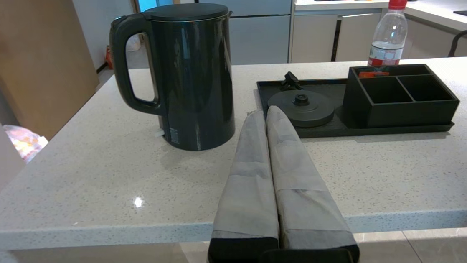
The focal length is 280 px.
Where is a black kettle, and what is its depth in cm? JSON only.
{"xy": [184, 28], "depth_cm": 38.7}
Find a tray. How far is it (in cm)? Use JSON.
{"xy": [342, 126], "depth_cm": 55.3}
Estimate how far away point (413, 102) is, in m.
0.501
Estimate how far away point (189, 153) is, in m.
0.494
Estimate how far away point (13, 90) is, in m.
1.847
